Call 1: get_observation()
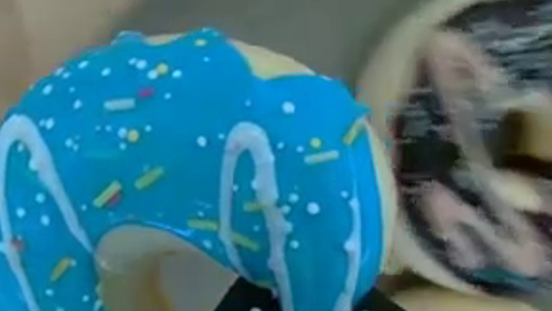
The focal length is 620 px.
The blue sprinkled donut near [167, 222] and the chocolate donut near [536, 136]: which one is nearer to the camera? the blue sprinkled donut
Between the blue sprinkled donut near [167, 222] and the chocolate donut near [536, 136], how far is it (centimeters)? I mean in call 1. 9.8 cm
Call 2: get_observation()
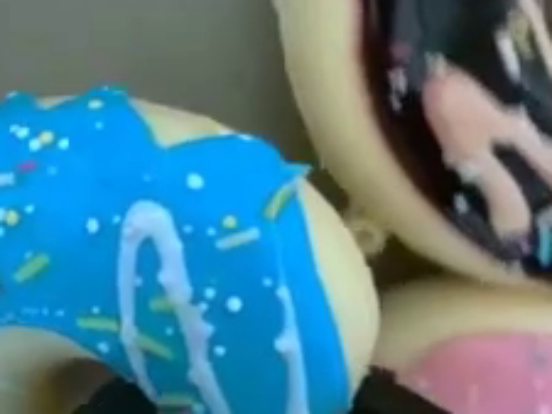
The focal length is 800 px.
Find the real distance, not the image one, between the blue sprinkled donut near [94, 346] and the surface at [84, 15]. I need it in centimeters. 5.5 cm
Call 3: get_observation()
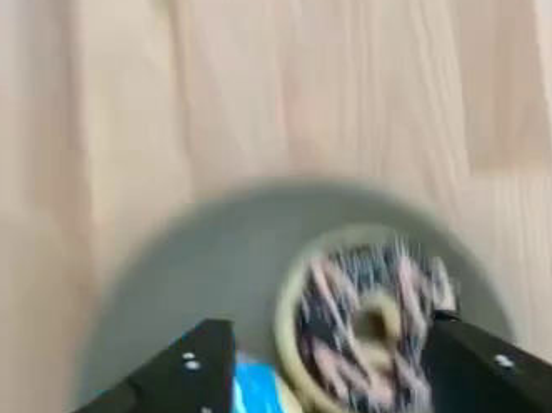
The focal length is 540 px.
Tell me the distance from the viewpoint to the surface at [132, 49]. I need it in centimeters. 26.0 cm
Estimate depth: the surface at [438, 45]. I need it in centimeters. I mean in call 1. 14.5 cm
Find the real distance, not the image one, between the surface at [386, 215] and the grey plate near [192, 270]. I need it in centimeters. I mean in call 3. 9.8 cm
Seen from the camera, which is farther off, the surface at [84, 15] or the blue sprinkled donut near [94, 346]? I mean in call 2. the surface at [84, 15]
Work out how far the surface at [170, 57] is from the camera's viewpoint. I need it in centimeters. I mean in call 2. 12.3 cm
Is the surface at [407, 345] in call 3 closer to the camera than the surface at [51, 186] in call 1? nope
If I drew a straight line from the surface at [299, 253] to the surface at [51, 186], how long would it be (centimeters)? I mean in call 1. 4.2 cm
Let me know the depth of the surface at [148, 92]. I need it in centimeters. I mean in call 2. 12.5 cm
